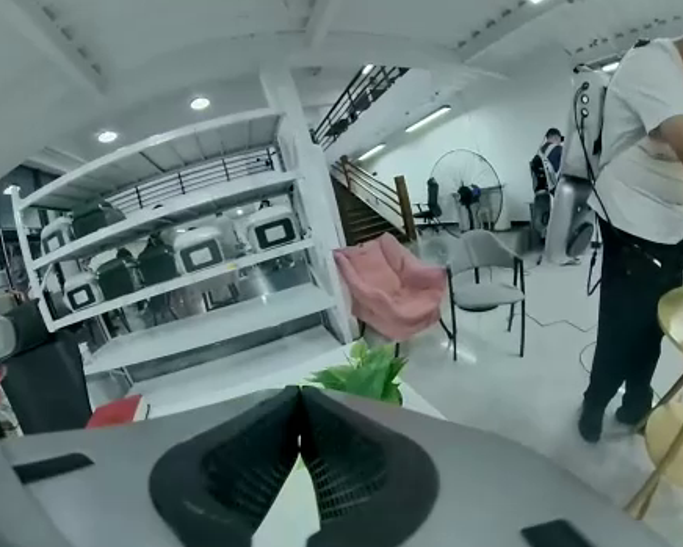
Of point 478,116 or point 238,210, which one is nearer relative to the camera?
point 238,210

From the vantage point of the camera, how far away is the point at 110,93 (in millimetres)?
1092

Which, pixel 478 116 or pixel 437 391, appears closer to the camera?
pixel 437 391

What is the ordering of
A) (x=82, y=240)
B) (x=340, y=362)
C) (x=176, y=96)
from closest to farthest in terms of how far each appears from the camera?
(x=340, y=362) → (x=82, y=240) → (x=176, y=96)

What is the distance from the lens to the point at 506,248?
1.557m

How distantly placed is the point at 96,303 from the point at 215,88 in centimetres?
215.6

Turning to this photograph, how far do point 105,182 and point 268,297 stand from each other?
1.564 m

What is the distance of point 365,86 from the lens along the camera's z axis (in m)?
4.394

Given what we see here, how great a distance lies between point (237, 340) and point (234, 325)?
25.90 inches

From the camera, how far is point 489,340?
1.725 metres

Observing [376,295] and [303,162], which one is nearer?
[303,162]

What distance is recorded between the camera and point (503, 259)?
1.564 m

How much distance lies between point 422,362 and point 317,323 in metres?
1.008

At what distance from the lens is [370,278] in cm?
194.6

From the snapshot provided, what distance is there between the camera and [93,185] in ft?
3.386

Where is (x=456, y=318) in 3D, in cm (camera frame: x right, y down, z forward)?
(107.1, 41.5, 211.5)

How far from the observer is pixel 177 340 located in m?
1.321

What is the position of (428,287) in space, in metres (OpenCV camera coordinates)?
(0.655, 0.105, 1.761)

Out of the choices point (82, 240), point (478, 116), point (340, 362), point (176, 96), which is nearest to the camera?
point (340, 362)

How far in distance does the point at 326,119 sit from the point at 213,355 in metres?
6.898

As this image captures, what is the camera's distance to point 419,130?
4769 mm

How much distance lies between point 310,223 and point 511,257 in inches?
55.76

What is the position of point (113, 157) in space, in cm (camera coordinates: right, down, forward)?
(-128.5, -68.8, 89.1)
